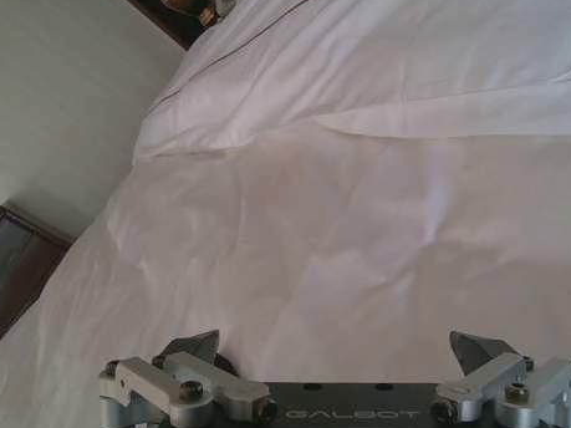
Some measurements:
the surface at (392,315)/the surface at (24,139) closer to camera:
the surface at (392,315)
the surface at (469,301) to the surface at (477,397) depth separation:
16 centimeters
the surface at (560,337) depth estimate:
22 centimeters
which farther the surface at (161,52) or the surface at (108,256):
the surface at (161,52)
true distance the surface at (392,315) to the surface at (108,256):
83 centimeters
